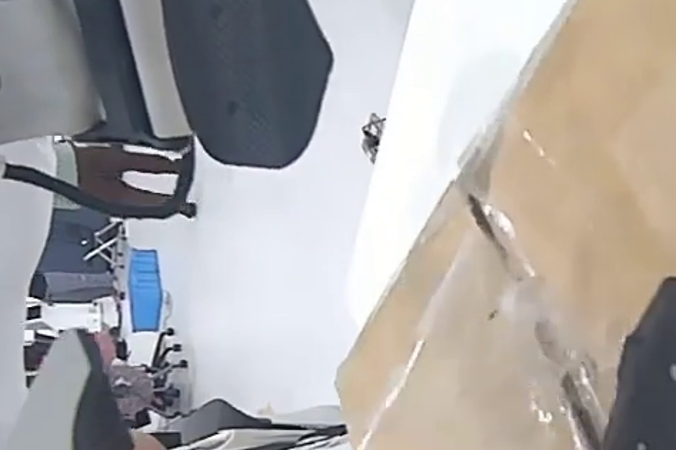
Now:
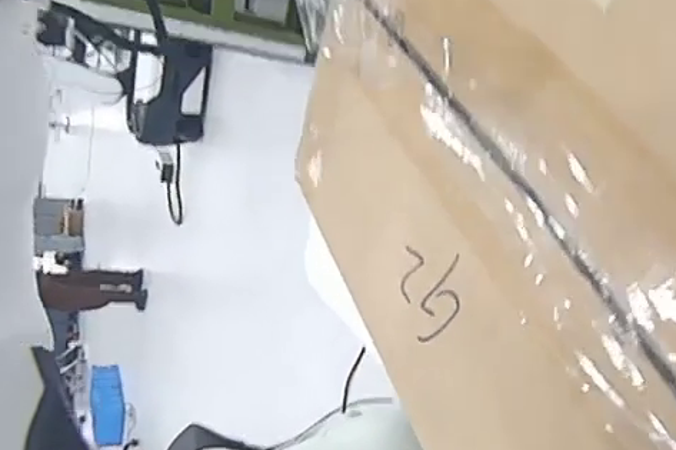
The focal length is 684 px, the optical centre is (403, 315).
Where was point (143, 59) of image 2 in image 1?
out of view
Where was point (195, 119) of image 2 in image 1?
hidden
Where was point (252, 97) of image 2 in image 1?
out of view
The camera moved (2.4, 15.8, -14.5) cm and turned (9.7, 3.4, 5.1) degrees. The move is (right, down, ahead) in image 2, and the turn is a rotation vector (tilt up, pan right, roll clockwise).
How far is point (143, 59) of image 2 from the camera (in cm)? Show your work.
Match in image 1: out of view, so can't triangulate
Depth ≈ 335.9 cm
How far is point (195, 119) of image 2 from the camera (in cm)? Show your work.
Match in image 1: hidden, so can't triangulate
Depth ≈ 336.7 cm
